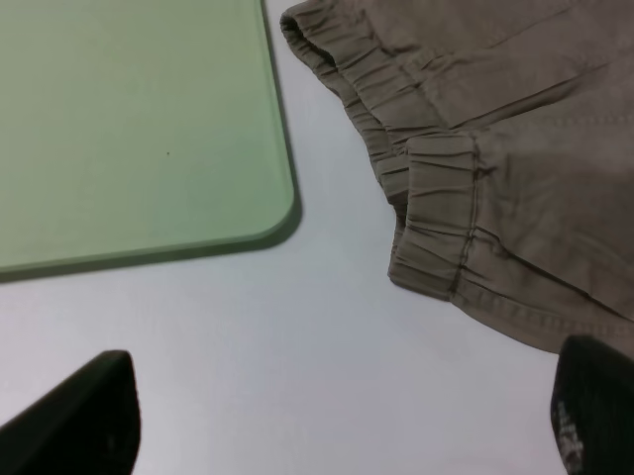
### Could you estimate how far pixel [349, 241] is from the camera, in centimeters? Answer in JSON.
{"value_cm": 41.2}

### Could you estimate how far pixel [348, 243] is from the camera, in centimeters? Answer in JSON.
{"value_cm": 41.1}

### Could you estimate how far pixel [223, 438] is from the camera, in centimeters? Answer in JSON.
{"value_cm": 34.3}

### Could you estimate how far pixel [125, 200] is from the camera, in centimeters? Answer in JSON.
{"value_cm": 42.5}

### Could you estimate how far pixel [34, 209] is from the camera, in centimeters? Answer in JSON.
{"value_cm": 42.0}

### Could you estimate how far pixel [217, 82] is from the camera, in centimeters? Answer in JSON.
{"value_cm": 48.5}

